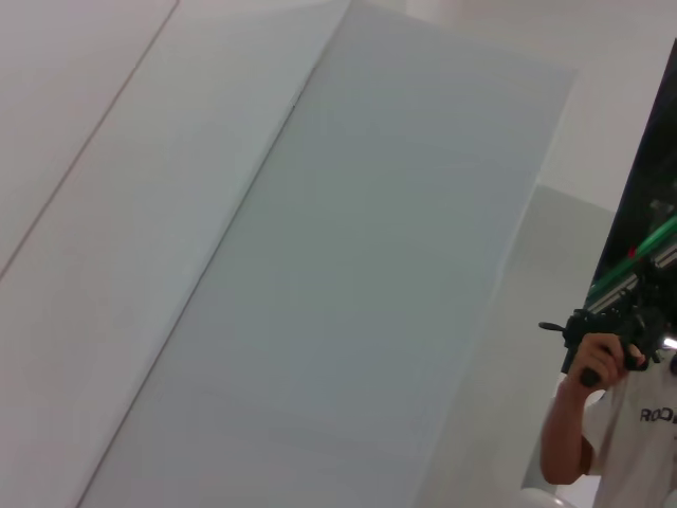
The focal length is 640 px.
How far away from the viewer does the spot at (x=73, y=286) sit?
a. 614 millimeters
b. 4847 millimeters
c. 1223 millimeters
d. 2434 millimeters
a

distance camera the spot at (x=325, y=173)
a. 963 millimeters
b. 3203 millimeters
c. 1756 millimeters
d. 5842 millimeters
a

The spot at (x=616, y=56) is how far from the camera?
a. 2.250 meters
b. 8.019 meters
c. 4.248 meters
a

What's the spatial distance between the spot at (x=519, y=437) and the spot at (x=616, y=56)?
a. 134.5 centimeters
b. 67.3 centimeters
a

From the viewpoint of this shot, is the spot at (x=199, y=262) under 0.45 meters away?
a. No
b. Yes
a

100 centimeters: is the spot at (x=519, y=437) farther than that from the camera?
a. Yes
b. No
a

